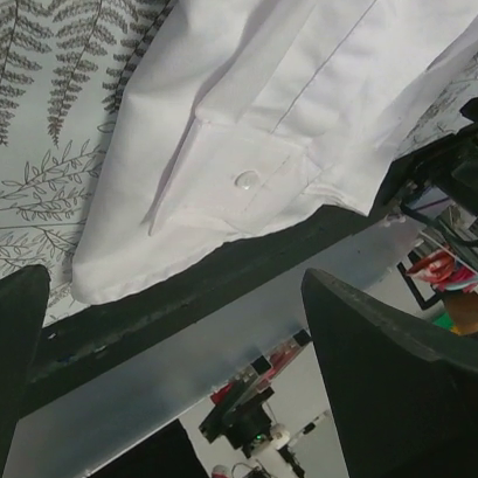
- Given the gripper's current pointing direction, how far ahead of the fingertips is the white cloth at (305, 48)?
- The remaining forward travel before the fingers are even with the white cloth at (305, 48) is 0.084 metres.
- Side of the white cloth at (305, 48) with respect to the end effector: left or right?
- Horizontally, the white cloth at (305, 48) is offset from the gripper to the right.
